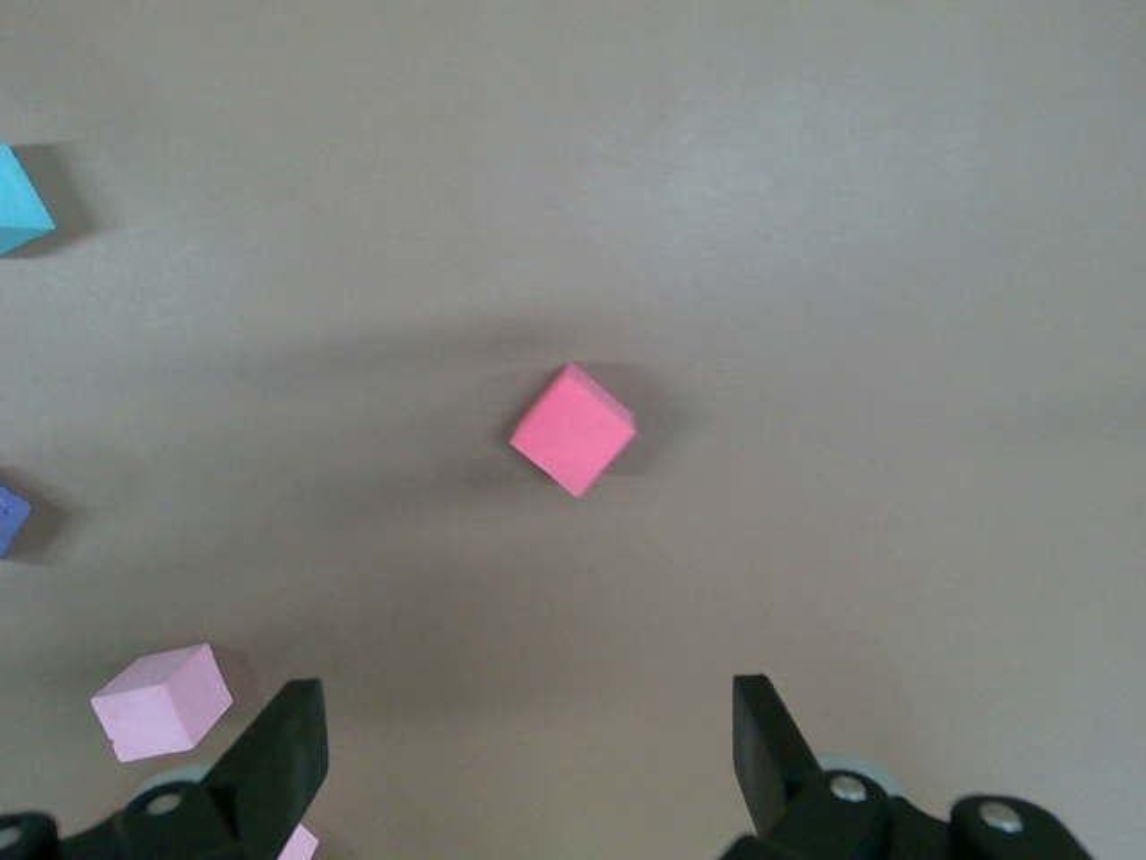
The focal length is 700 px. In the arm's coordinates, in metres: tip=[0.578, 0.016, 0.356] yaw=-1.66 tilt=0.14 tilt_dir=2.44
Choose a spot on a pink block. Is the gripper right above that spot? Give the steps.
Pink block: at (575, 430)
Going straight down, the gripper lands at: (593, 418)
Error right in the picture ~ -0.011 m
Error up in the picture ~ -0.008 m
Picture right, in the arm's axes = (cos(yaw), sin(yaw)) = (cos(-1.66), sin(-1.66)) = (-0.089, -0.996)
Picture up, in the arm's axes = (-sin(yaw), cos(yaw)) = (0.996, -0.089)
Move = error right * picture right + error up * picture up = -0.011 * (-0.089, -0.996) + (-0.008) * (0.996, -0.089) = (-0.007, 0.012) m
Target = tip + move = (0.578, 0.016) + (-0.007, 0.012) = (0.571, 0.028) m
Length of the move = sqrt((-0.007)**2 + 0.012**2) = 0.014 m
Lined up (within 0.02 m)? 0.014 < 0.02, so yes
